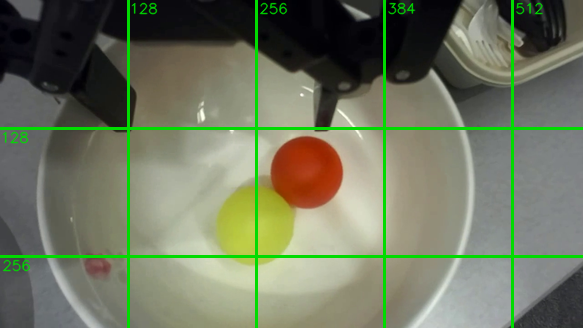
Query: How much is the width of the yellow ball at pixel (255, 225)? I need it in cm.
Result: 4.1 centimeters.
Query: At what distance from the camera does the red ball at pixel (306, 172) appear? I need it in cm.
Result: 17.3 centimeters.
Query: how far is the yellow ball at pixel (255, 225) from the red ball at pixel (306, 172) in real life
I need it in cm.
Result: 3.8 centimeters.
